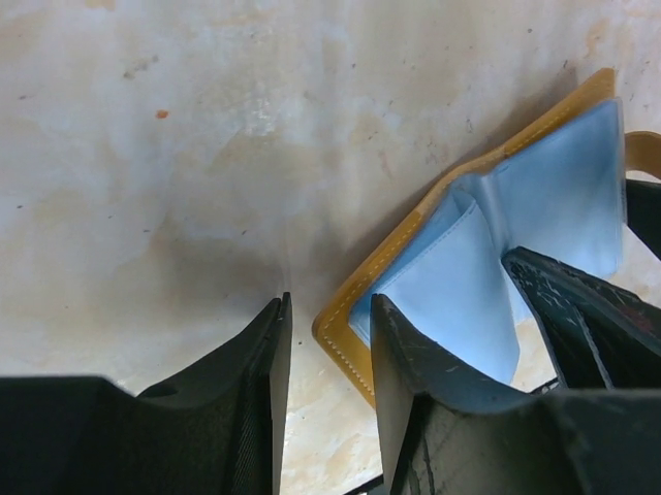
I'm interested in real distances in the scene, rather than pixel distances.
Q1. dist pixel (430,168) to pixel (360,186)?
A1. 3.0 cm

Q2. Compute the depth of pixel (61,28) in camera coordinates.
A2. 9.3 cm

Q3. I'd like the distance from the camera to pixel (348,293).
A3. 15.5 cm

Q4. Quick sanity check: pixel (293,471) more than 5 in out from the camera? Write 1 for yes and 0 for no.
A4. 1

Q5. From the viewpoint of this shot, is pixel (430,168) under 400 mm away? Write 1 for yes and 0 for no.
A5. 1

